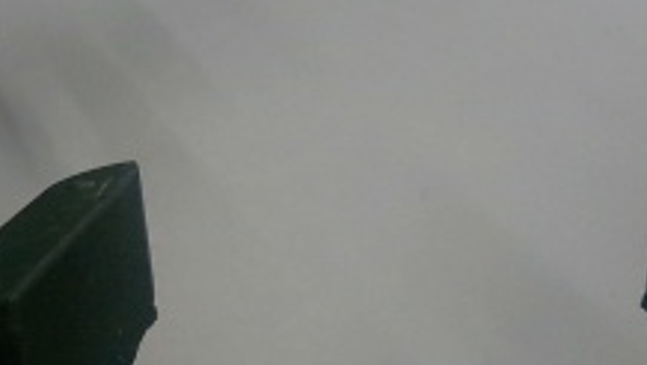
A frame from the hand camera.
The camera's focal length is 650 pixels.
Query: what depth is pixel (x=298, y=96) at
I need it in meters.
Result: 0.306 m
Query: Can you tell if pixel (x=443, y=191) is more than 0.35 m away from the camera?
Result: no
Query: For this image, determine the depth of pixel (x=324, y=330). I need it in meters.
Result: 0.226 m
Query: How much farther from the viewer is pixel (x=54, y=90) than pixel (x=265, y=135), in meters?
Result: 0.063 m
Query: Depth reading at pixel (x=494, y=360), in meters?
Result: 0.203 m
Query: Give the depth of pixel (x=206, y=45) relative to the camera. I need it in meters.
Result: 0.347 m
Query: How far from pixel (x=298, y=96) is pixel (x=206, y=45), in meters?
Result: 0.072 m
